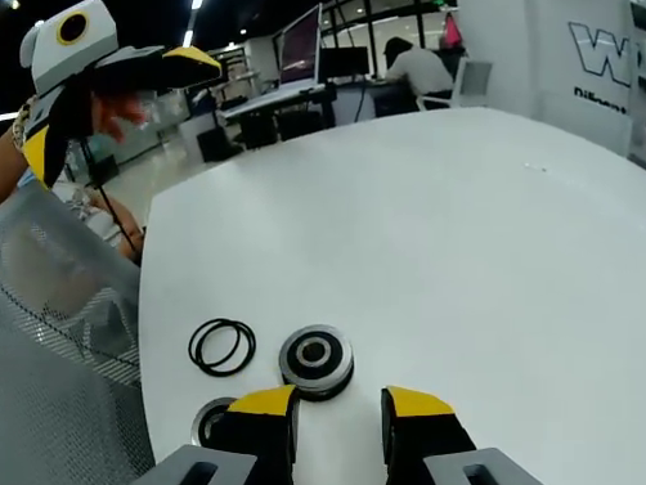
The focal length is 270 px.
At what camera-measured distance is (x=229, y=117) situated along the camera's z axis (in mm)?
582

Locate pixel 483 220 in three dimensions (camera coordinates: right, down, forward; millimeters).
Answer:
(165, -24, 247)

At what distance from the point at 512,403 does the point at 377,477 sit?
0.286ft

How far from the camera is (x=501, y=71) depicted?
126.7 cm

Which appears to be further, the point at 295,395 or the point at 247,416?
the point at 295,395

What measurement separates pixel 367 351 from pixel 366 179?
25.0 cm

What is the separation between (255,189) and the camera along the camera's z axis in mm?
384

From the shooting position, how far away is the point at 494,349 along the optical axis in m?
0.139

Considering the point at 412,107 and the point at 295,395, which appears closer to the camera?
the point at 295,395

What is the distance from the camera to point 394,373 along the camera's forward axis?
143mm

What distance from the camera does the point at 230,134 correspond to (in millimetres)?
3177

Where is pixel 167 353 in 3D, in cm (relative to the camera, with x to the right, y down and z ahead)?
(-12.3, 8.4, 17.5)

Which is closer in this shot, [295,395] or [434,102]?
[295,395]

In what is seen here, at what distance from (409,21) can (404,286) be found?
3.661m

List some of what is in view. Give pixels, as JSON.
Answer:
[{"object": "wall lettering", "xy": [605, 49]}]

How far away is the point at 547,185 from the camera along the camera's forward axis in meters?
0.293

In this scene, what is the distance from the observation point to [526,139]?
1.538ft

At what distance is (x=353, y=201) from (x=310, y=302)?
0.497 ft
